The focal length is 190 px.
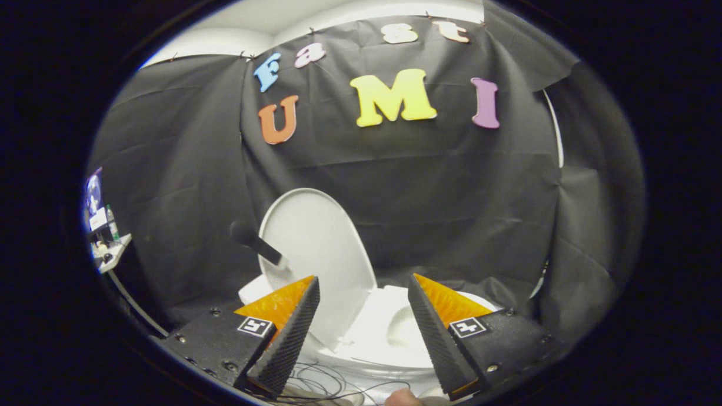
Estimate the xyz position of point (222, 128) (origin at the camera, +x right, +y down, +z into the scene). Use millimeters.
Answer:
(-900, -549, 872)

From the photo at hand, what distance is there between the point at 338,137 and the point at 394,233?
68.8cm

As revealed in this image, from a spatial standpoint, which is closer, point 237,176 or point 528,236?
point 528,236

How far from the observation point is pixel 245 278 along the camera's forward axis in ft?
3.638

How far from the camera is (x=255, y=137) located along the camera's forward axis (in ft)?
3.418

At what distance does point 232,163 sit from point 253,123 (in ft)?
1.116

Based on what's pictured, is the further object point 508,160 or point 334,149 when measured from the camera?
point 334,149

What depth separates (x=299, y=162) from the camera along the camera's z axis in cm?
109.9

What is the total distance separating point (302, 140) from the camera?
41.21 inches

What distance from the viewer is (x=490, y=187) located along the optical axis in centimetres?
79.0

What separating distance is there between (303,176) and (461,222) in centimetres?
95.9

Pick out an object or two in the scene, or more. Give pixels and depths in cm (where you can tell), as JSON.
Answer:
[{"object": "white toilet lid", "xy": [316, 249]}, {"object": "short black handle", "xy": [257, 242], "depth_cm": 23.4}]

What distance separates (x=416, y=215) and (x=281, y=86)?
4.233 ft

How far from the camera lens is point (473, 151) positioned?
0.769m

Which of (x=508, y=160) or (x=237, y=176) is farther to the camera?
(x=237, y=176)

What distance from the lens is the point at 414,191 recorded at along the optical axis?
3.084ft

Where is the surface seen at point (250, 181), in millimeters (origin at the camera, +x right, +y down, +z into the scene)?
(-763, -171, 1148)

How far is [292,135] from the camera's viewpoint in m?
1.042
